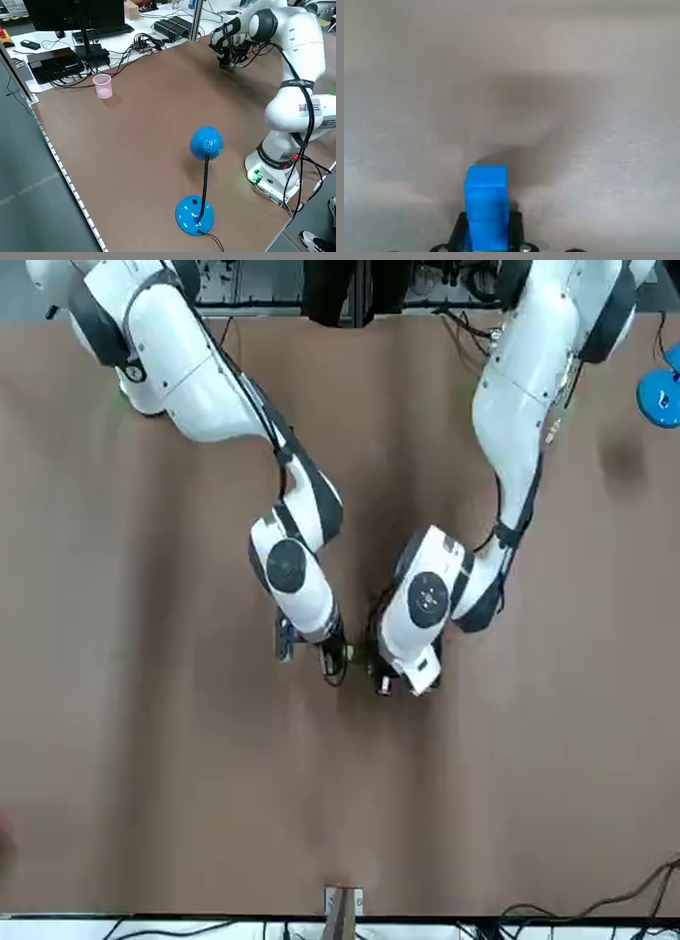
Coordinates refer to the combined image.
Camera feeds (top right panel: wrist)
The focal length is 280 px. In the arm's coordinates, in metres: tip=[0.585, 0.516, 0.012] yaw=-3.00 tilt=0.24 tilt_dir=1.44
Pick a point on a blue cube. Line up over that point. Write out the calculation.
Blue cube: at (486, 200)
Going straight down, the gripper lands at: (492, 224)
Offset right in the picture ≈ 0.000 m
Offset up in the picture ≈ 0.028 m
Picture right, in the arm's axes = (cos(yaw), sin(yaw)) = (cos(-3.00), sin(-3.00)) = (-0.990, -0.141)
Picture up, in the arm's axes = (-sin(yaw), cos(yaw)) = (0.141, -0.990)
Move = offset right × picture right + offset up × picture up = 0.000 × (-0.990, -0.141) + 0.028 × (0.141, -0.990) = (0.004, -0.028) m
Goal = tip + move = (0.585, 0.516) + (0.004, -0.028) = (0.589, 0.488) m
Distance to move = √(0.004² + (-0.028)²) = 0.028 m
Lined up already (within 0.02 m)? 0.028 ≥ 0.02, so no
